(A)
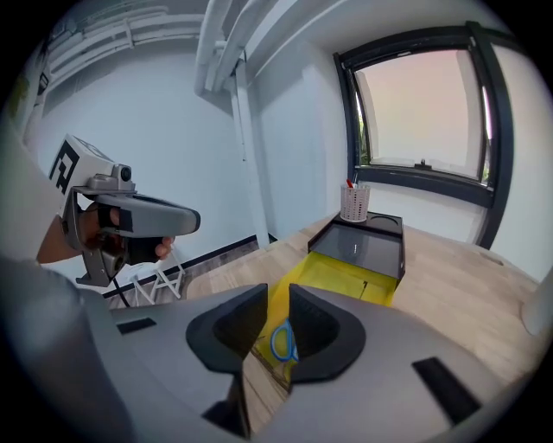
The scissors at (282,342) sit 17.3 cm from the camera.
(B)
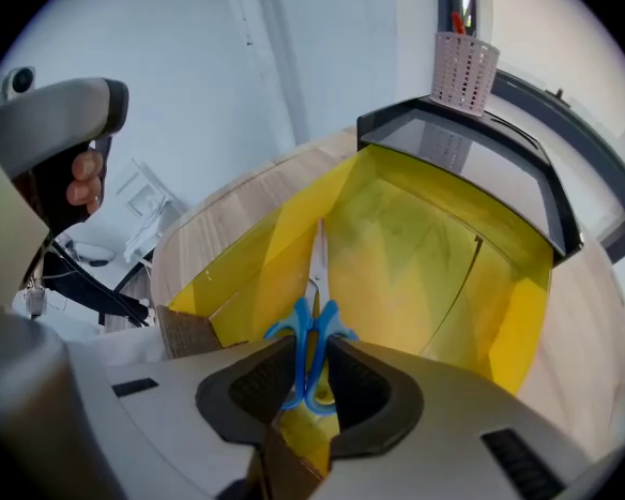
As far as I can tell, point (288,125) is 89.6 cm from the camera.
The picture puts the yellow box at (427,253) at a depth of 12.3 cm.
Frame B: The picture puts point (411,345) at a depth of 9.4 cm.
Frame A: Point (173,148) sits 103.5 cm from the camera.
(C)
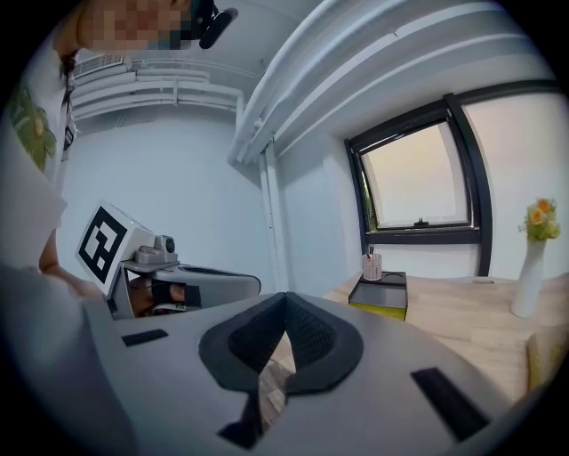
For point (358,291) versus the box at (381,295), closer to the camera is the box at (381,295).
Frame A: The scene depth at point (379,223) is 32.2 cm.
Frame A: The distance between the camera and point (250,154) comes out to 107.7 cm.
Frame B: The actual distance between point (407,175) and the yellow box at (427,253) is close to 8.0 cm.
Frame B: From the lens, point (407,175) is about 14.2 cm away.
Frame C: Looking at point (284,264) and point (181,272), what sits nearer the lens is point (181,272).
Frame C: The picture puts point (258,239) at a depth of 173.8 cm.
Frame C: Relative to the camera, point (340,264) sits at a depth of 100.4 cm.
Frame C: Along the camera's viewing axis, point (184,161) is 128.6 cm out.
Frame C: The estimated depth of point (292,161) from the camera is 137.7 cm.
